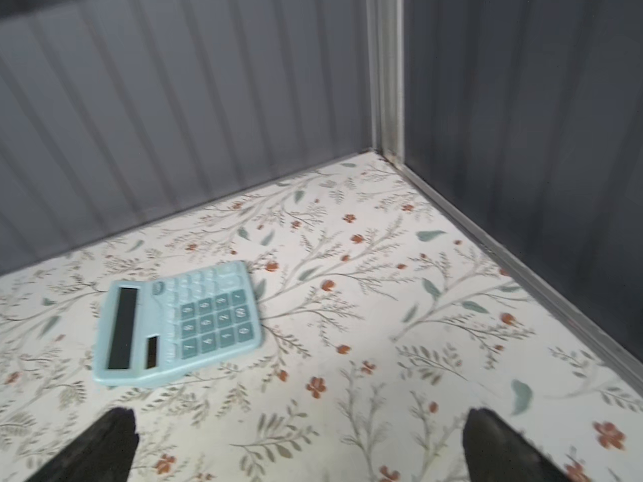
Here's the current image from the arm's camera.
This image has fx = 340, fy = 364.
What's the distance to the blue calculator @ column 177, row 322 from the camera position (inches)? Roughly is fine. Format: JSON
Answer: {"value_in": 13}
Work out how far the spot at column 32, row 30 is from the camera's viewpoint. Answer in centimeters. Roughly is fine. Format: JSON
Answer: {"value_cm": 36}
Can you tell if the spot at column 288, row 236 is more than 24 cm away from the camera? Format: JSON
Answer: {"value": true}
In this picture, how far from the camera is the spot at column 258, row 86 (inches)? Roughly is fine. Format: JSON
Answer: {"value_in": 19}
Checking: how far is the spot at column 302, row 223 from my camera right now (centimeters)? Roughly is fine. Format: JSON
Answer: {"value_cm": 45}
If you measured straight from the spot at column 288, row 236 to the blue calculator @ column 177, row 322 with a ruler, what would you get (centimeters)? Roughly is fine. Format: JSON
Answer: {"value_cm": 17}
